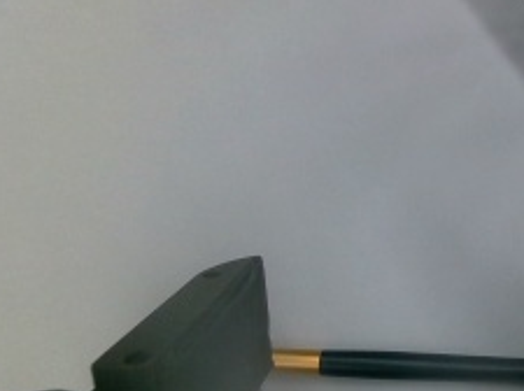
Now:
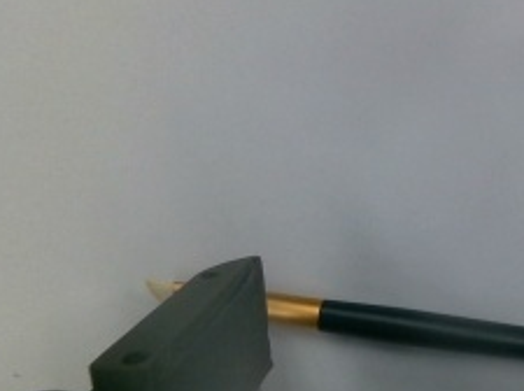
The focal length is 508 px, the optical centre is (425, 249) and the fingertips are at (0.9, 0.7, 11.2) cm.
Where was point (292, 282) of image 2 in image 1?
[291, 337]
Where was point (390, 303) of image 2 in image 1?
[378, 348]
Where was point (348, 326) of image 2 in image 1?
[347, 370]
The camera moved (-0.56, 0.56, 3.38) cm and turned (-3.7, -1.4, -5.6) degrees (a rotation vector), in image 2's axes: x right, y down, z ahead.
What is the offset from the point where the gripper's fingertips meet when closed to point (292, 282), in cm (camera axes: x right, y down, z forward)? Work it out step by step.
Same point in image 1: (291, 337)
Lens distortion: small
Without the rotation = (291, 337) rotated by (3.7, 1.4, 5.6) degrees = (299, 290)
Disparity in y = 290 - 282 = 8 px, too small to triangulate
Estimated depth: about 12.6 cm
Right of the camera = (x - centre x) * depth / focal length = (292 - 425) * 12.6 / 508 = -3.3 cm
Down from the camera = (y - centre y) * depth / focal length = (282 - 249) * 12.6 / 508 = 0.8 cm
From the fingertips = (right, down, depth) - fingertips = (-3.3, 0.8, 12.6) - (0.9, 0.7, 11.2) = (-4.2, 0.1, 1.4) cm
Between the fingers? maybe
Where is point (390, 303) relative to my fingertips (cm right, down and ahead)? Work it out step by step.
Same point in image 1: (378, 348)
Lens distortion: small
Without the rotation = (378, 348) rotated by (3.7, 1.4, 5.6) degrees = (383, 310)
Disparity in x = 383 - 390 = -7 px, too small to triangulate
Estimated depth: about 12.4 cm
Right of the camera = (x - centre x) * depth / focal length = (390 - 425) * 12.4 / 508 = -0.9 cm
Down from the camera = (y - centre y) * depth / focal length = (303 - 249) * 12.4 / 508 = 1.3 cm
From the fingertips = (right, down, depth) - fingertips = (-0.9, 1.3, 12.4) - (0.9, 0.7, 11.2) = (-1.8, 0.6, 1.2) cm
Between the fingers? maybe
